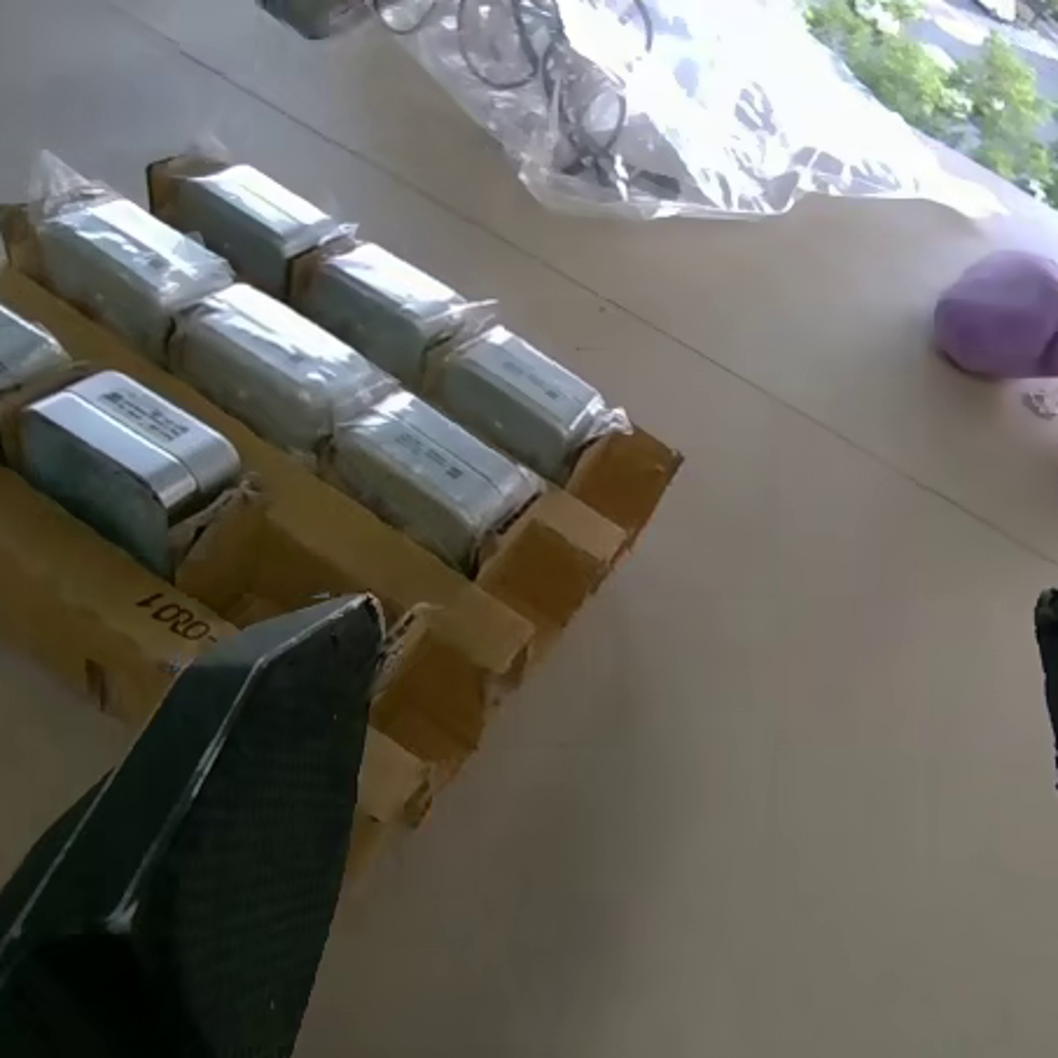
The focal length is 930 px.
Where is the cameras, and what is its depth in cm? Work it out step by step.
Pixel: (127, 458)
Edges: (40, 398), (196, 510)
Apparent size = √((196 - 40)² + (510 - 398)²) = 192 px
Physical size ≈ 4.3 cm
Distance = focal length · physical size / apparent size = 930 · 4.3 / 192 = 20.8 cm
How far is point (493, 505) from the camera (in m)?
0.231
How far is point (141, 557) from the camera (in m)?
0.206
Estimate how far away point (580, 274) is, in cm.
42.7
